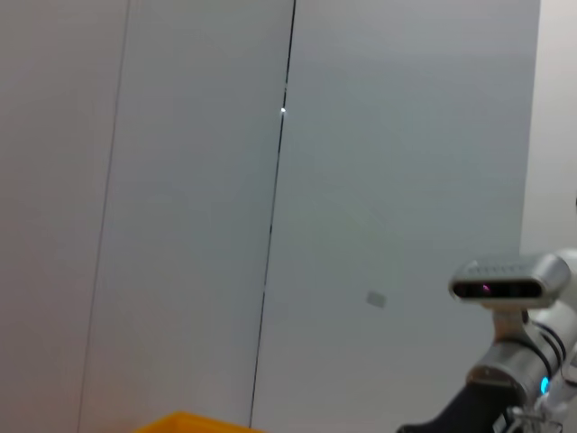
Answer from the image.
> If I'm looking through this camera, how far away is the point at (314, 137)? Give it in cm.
94.5 cm
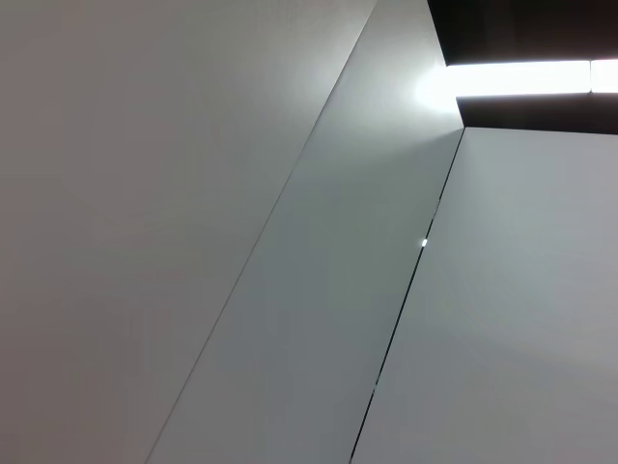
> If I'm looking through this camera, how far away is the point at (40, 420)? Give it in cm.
43.4 cm
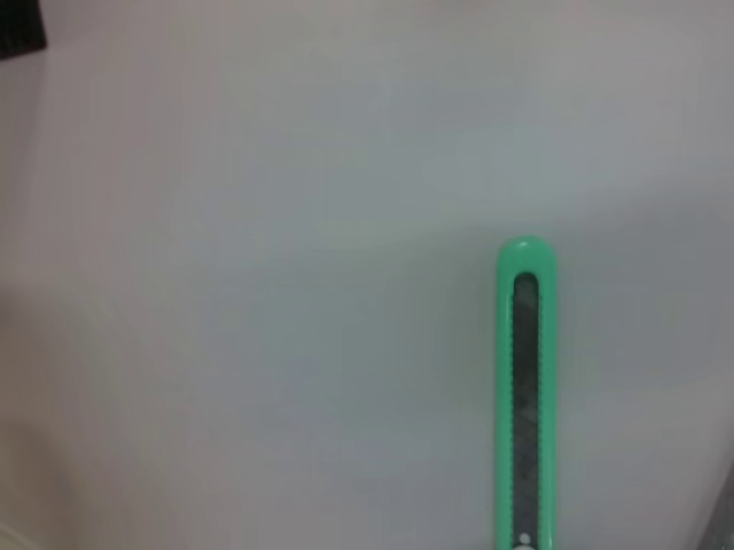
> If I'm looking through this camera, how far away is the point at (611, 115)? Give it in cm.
18.6 cm
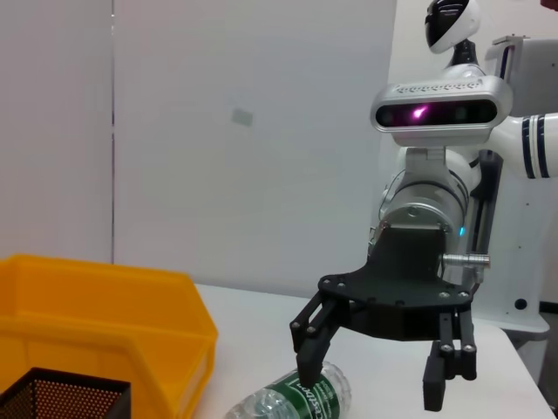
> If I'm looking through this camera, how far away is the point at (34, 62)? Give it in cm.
60.6 cm
